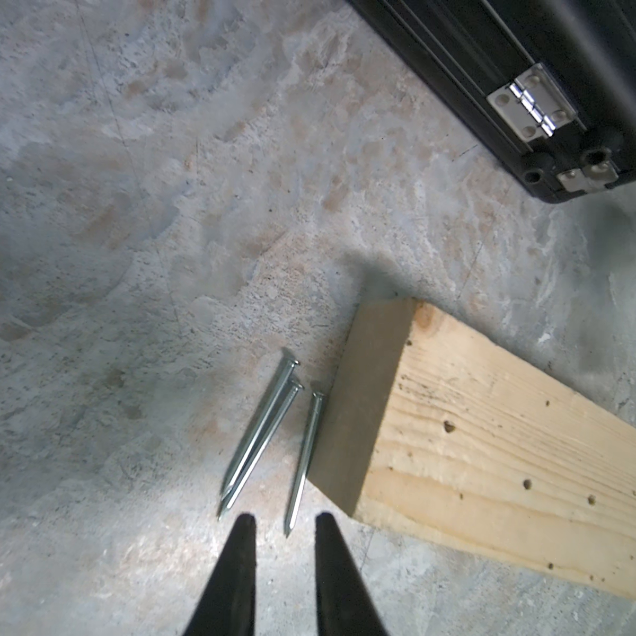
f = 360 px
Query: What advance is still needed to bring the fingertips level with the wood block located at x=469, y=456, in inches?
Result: The wood block located at x=469, y=456: 1.7 inches.
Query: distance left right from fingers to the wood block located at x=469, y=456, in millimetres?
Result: For the wood block located at x=469, y=456: 73 millimetres right.
